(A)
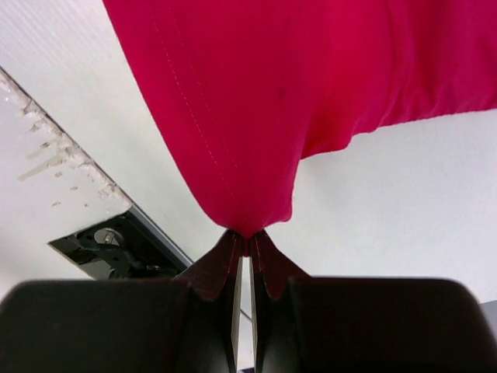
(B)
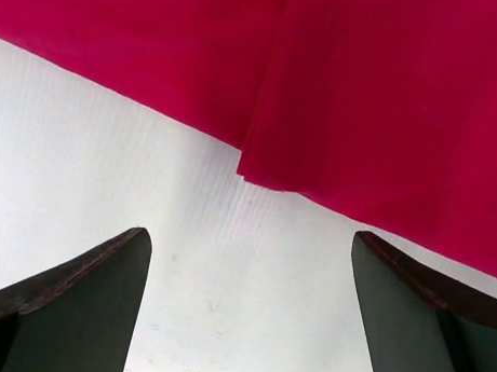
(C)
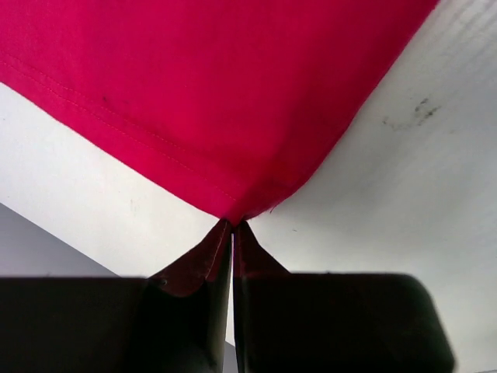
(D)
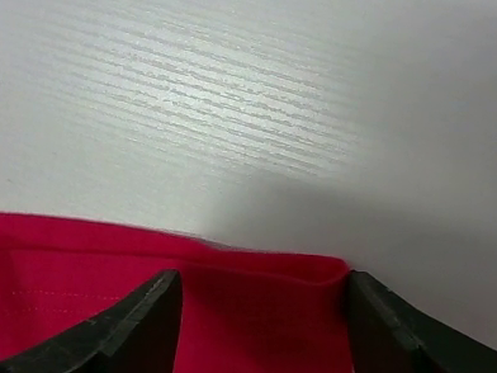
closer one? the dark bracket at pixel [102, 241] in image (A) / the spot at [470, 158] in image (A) It's the spot at [470, 158] in image (A).
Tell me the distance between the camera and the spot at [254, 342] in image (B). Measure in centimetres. Approximately 27.0 cm.
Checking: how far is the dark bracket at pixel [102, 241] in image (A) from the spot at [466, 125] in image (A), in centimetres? Roughly 34.9 cm in a straight line.
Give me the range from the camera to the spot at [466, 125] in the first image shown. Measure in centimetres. Around 24.0 cm.
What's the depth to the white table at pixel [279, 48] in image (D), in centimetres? Somewhere near 14.4 cm.
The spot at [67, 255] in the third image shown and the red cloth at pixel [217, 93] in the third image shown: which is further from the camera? I'd go with the spot at [67, 255] in the third image shown.
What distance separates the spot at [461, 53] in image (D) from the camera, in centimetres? 13.4 cm from the camera.
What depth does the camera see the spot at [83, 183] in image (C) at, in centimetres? Roughly 21.4 cm.
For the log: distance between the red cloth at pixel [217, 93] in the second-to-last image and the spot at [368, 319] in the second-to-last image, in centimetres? It's about 10.5 cm.
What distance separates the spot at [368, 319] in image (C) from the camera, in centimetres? 3.2 cm from the camera.
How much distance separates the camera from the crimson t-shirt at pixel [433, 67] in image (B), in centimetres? Its depth is about 19.0 cm.
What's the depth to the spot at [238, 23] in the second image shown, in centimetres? 19.9 cm or so.
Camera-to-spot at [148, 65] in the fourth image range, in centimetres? It's roughly 15.4 cm from the lens.
